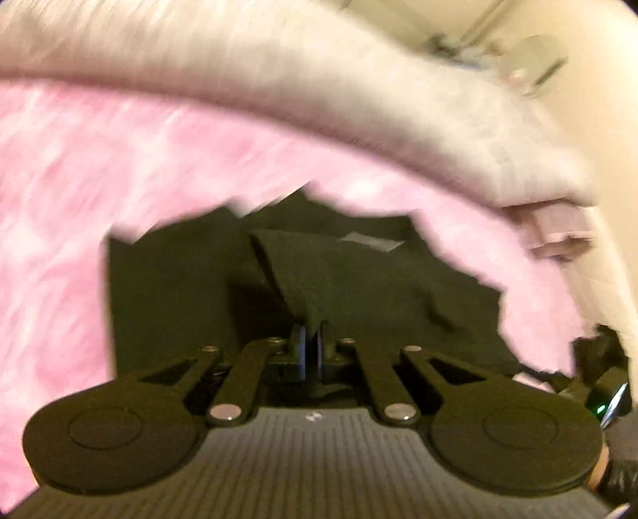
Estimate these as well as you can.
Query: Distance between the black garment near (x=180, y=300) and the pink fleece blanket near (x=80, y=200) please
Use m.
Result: 0.130 metres
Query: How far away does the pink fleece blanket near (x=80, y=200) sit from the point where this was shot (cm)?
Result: 18.4 centimetres
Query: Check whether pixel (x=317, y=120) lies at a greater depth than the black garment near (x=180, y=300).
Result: yes
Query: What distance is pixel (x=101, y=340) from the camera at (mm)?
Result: 153 millimetres
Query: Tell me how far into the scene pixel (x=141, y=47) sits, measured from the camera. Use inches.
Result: 8.9 inches
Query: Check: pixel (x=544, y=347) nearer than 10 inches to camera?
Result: no
